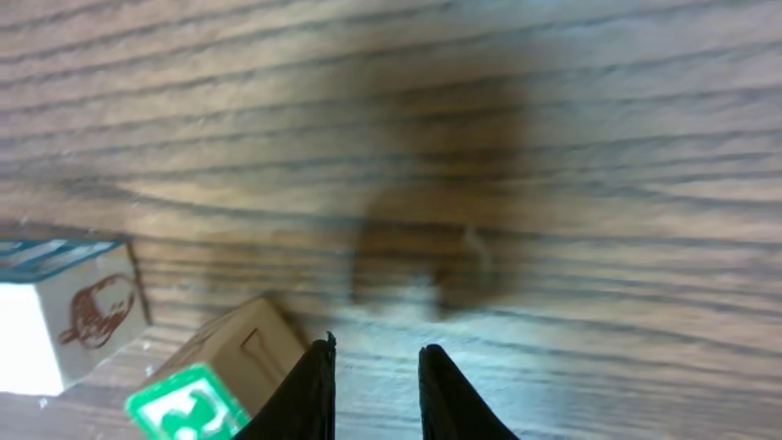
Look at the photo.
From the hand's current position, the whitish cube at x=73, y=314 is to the left.
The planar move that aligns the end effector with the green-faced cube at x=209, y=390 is 4.1 cm to the left and 0.3 cm down.
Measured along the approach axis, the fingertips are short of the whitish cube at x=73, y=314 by 0.9 cm.
